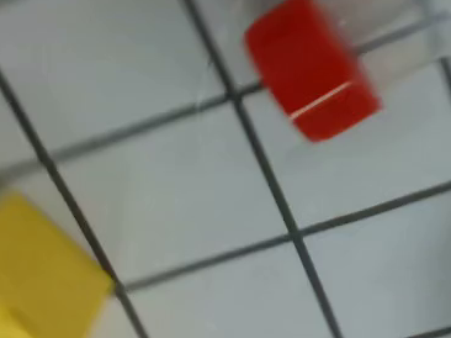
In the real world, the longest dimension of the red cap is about 30 millimeters.
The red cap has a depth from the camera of 154 millimeters.
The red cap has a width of 19 millimeters.
